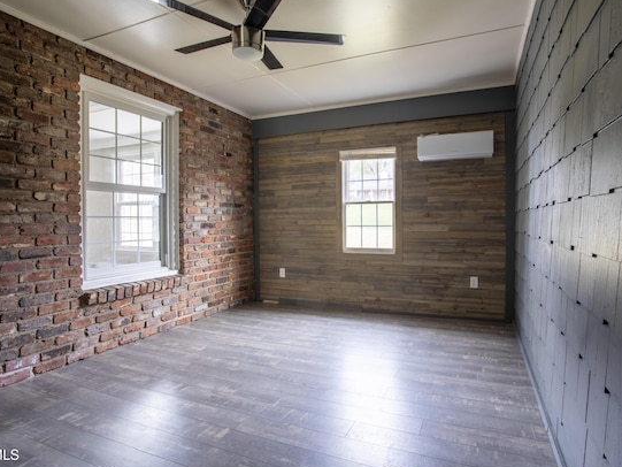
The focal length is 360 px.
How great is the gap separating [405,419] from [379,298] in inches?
94.6

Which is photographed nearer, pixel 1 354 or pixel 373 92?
pixel 1 354

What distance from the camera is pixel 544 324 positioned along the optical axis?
205cm

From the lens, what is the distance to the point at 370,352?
9.90ft

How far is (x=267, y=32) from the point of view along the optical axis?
2280mm

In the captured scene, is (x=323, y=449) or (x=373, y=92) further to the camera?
(x=373, y=92)

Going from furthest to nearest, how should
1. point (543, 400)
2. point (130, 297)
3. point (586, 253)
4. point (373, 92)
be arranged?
point (373, 92) > point (130, 297) > point (543, 400) > point (586, 253)

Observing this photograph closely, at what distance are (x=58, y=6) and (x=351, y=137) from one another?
3.00 metres

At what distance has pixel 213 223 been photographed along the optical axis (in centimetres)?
440

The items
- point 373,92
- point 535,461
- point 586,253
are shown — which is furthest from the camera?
point 373,92

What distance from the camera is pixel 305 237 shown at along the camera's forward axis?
4.77 m

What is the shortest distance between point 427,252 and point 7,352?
12.6ft

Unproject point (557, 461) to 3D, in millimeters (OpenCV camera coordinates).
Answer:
(1127, 1043, 1585)

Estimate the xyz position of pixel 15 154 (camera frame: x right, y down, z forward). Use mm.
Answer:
(-2041, -547, 2561)

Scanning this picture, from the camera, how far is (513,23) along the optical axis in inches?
102

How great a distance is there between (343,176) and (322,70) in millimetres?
1406

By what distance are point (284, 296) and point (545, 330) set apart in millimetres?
3394

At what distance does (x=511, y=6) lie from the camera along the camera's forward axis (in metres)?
2.38

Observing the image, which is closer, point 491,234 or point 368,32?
point 368,32

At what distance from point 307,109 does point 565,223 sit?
12.0 ft

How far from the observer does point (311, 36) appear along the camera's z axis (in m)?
2.29

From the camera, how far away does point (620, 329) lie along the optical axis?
96 cm

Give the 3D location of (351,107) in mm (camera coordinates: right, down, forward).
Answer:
(509, -1572, 4419)
